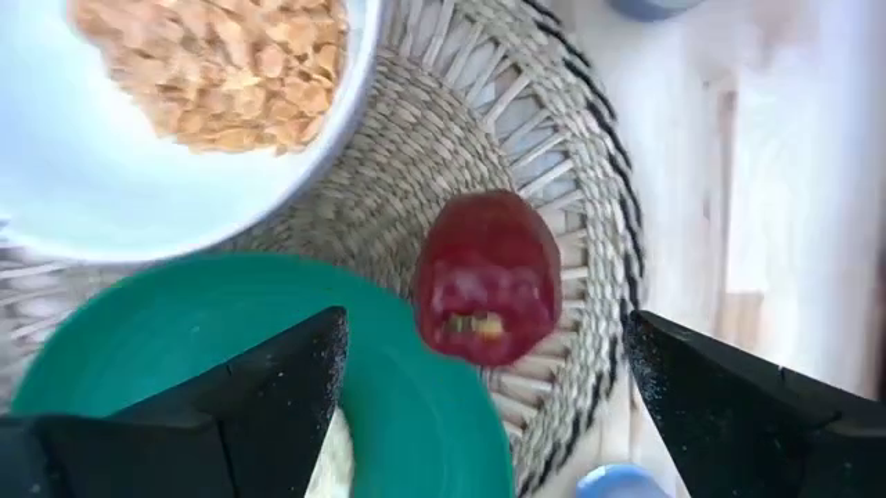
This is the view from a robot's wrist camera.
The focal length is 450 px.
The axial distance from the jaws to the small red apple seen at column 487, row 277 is 0.055 m.
